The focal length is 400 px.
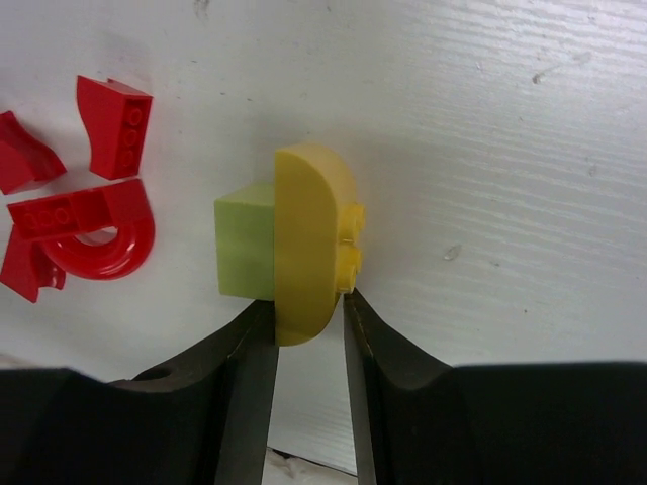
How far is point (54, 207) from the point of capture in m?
0.15

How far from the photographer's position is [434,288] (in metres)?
0.14

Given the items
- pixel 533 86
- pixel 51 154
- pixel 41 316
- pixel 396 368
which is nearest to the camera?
pixel 396 368

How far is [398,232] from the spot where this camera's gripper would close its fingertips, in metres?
0.04

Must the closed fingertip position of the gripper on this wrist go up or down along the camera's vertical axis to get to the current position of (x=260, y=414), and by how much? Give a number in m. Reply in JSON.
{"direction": "down", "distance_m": 0.024}

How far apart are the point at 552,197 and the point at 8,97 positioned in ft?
0.69

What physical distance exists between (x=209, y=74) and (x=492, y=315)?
13.2 centimetres

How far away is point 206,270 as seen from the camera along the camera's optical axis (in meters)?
0.17

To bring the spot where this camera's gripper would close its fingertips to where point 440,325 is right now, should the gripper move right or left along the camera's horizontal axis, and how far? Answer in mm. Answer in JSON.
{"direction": "right", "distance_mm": 48}

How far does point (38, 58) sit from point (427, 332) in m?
0.18

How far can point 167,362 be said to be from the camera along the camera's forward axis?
0.08m

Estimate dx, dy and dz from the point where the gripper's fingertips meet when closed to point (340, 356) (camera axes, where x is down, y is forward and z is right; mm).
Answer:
(26, 14, 11)

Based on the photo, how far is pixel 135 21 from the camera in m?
0.14

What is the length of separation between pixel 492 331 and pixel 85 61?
0.18 metres

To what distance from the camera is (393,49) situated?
12.4 cm

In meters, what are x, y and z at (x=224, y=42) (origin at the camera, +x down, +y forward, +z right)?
(-0.069, 0.135, -0.034)

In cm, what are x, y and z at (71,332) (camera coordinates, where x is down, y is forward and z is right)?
(4.3, 19.4, -12.5)

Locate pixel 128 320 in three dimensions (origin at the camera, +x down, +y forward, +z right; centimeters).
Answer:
(3.5, 18.3, -9.1)

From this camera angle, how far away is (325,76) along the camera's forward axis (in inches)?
5.16

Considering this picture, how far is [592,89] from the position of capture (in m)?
0.12

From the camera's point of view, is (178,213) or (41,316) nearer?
(178,213)

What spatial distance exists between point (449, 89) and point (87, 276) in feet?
0.51

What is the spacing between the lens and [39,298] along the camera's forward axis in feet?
0.63

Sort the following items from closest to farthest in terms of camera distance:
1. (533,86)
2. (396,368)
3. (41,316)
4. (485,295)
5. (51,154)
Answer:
(396,368)
(533,86)
(485,295)
(51,154)
(41,316)

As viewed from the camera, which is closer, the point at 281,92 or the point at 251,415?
the point at 251,415

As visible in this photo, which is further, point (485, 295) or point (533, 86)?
point (485, 295)

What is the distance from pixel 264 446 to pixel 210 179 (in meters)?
0.10
